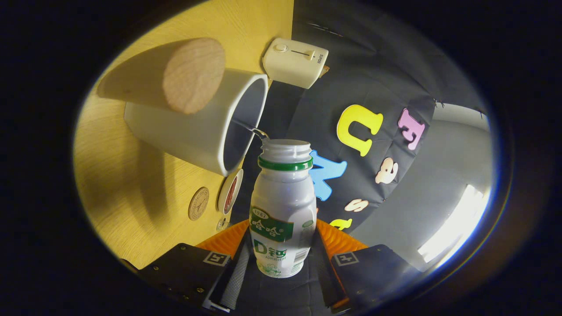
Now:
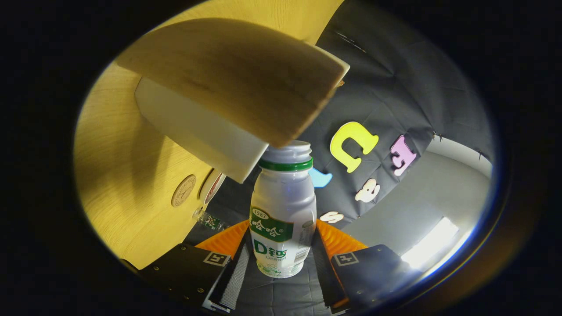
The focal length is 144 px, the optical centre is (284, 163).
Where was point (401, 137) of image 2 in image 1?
[405, 110]
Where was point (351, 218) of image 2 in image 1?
[377, 202]
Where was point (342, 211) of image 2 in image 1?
[365, 197]
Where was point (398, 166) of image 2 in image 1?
[411, 139]
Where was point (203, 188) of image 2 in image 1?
[219, 199]
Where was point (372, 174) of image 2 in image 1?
[387, 152]
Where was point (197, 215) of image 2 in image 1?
[221, 227]
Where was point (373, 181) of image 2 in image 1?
[389, 160]
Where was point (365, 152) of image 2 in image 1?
[374, 133]
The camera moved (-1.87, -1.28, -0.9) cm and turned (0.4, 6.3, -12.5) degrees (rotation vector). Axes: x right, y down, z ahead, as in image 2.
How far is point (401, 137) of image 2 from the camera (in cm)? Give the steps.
Same point in image 1: (405, 110)
Lens distortion: too large to triangulate
Depth by eye ≈ 84.5 cm
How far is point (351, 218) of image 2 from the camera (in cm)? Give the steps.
Same point in image 1: (377, 202)
Lens distortion: too large to triangulate
Depth by eye ≈ 114.0 cm
